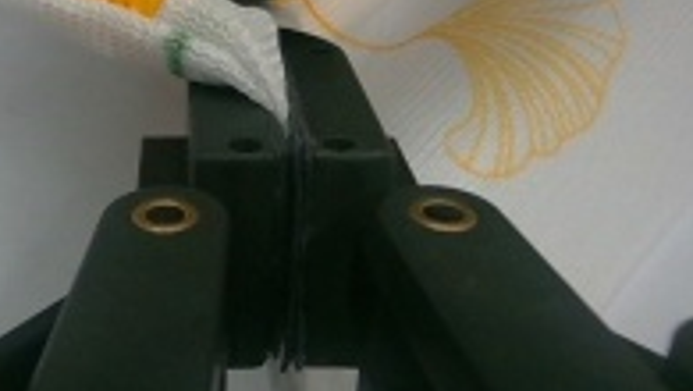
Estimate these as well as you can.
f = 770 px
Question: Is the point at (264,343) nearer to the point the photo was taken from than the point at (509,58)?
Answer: yes

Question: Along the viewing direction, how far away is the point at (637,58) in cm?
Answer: 17.7 centimetres

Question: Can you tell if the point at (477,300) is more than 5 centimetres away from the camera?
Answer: yes

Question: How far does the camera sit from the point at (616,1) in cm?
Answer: 18.3 centimetres

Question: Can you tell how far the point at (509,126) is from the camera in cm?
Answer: 15.9 centimetres

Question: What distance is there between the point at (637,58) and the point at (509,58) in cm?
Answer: 3.0 centimetres

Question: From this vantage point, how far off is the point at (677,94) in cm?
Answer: 17.6 centimetres

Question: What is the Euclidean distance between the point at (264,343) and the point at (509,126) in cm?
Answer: 8.6 centimetres

